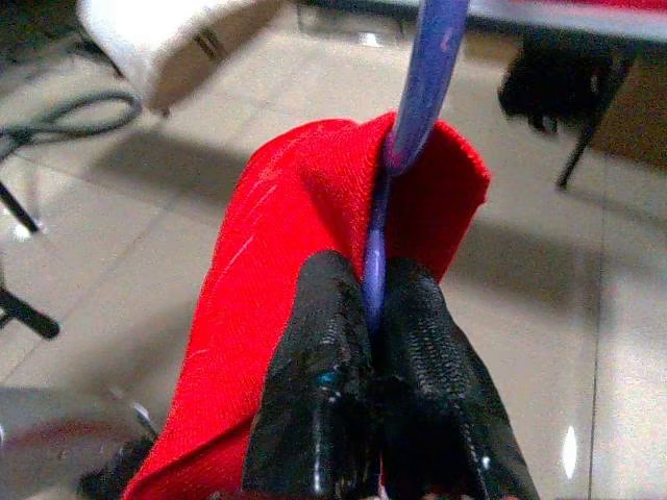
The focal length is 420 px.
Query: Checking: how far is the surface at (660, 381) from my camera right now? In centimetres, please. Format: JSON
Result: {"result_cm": 81.6}
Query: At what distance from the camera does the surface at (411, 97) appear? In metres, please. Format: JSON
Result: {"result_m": 0.067}
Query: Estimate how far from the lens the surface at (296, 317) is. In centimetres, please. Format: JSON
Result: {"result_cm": 6.9}
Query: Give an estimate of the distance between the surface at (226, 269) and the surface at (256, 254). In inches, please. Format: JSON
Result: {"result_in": 0.7}
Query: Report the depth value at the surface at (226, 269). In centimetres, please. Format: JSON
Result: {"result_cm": 14.0}
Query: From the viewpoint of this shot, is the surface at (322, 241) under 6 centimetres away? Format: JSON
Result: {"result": false}
